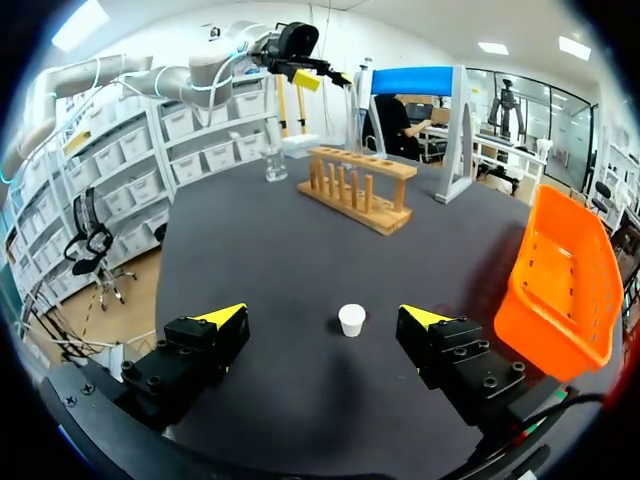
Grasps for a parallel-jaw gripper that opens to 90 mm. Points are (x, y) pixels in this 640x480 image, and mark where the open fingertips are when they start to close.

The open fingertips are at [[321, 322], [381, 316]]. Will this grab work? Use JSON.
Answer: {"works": true}

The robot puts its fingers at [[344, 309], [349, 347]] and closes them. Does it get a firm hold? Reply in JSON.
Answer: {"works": true}

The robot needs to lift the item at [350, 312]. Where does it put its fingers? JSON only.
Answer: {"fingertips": [[328, 328], [375, 324]]}

